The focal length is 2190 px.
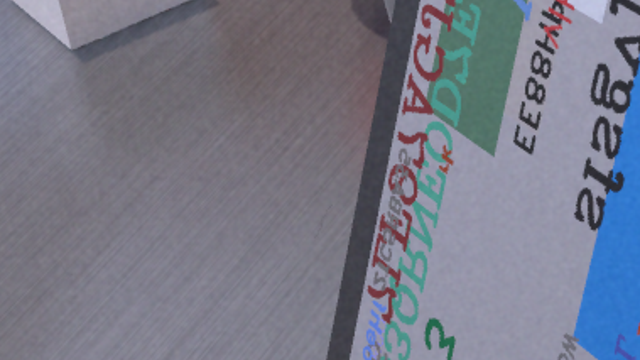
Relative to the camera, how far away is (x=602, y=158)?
0.38 m

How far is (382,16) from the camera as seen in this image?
0.68m

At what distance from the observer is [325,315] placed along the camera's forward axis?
552 mm

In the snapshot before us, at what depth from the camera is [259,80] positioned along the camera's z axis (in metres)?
0.66

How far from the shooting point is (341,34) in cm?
67.3

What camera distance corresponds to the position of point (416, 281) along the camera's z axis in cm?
43.4

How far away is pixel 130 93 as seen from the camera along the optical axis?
664 mm

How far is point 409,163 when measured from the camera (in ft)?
1.42

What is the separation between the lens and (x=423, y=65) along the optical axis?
428 mm
